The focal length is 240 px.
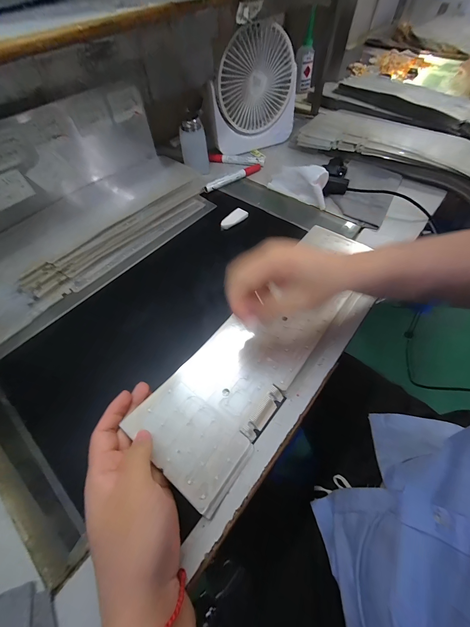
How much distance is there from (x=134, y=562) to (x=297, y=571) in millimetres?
351

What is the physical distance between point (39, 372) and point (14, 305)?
10.4 centimetres

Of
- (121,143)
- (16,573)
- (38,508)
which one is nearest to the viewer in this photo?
(16,573)

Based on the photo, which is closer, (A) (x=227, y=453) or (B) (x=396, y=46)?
(A) (x=227, y=453)

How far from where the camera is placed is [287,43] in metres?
0.46

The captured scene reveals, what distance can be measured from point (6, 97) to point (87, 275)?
0.21m

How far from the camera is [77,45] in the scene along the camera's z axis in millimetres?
245

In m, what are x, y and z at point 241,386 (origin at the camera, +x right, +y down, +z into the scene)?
(0.007, 0.085, 0.283)

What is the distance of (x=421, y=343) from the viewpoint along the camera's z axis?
62.6 centimetres

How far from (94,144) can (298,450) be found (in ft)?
2.29

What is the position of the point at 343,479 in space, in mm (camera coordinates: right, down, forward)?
(173, 265, 388)

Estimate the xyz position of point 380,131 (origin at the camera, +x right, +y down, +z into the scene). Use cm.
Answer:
(32.8, -41.0, 55.0)

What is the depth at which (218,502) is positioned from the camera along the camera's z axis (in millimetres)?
230

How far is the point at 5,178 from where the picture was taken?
35.7cm

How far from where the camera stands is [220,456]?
0.24 m

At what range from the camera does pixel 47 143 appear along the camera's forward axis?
37.1 cm

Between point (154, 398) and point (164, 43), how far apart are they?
1.441 ft

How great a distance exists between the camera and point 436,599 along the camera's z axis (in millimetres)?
223

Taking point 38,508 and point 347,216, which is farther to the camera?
point 347,216

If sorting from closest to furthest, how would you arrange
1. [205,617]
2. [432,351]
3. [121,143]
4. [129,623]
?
1. [129,623]
2. [205,617]
3. [121,143]
4. [432,351]

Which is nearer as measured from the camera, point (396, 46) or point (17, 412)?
point (17, 412)

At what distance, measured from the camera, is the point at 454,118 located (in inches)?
22.43

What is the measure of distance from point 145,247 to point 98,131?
21.0cm
